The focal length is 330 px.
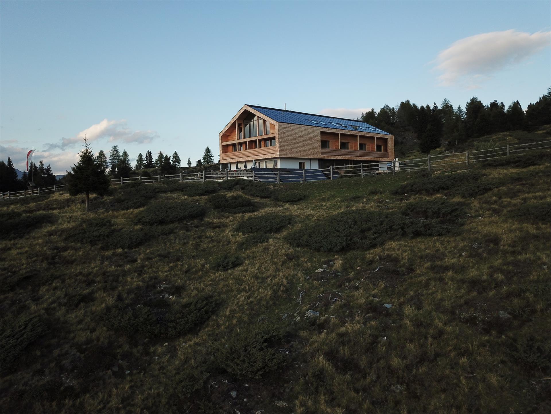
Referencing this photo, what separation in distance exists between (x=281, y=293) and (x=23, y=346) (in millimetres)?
7611

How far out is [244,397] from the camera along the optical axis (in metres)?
7.50

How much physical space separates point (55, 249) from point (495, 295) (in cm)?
1820

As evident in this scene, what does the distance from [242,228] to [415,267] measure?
406 inches

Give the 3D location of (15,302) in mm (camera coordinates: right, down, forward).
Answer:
(-9013, 3296, 11375)

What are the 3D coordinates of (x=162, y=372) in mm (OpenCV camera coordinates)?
(-2952, 4315, 8562)

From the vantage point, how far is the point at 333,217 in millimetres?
17938

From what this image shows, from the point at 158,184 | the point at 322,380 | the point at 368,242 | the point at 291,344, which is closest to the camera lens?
the point at 322,380

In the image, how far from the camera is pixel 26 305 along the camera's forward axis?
36.6 ft

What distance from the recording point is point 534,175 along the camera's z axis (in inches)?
703

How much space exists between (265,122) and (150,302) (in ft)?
109

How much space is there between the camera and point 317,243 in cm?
1497

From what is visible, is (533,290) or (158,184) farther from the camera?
(158,184)

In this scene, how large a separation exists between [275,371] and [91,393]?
4481 millimetres

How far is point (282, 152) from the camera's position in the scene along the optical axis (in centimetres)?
3838

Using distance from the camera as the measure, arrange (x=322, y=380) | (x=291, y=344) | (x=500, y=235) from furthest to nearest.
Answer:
1. (x=500, y=235)
2. (x=291, y=344)
3. (x=322, y=380)

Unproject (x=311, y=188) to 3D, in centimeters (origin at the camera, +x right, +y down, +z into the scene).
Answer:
(319, -165, 2881)

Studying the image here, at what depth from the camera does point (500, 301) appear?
8.32 meters

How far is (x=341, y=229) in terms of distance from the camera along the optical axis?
15734 mm

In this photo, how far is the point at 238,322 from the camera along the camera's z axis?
1034 cm

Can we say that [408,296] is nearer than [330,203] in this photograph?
Yes

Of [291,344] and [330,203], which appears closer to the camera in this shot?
[291,344]

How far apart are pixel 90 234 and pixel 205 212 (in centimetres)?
698
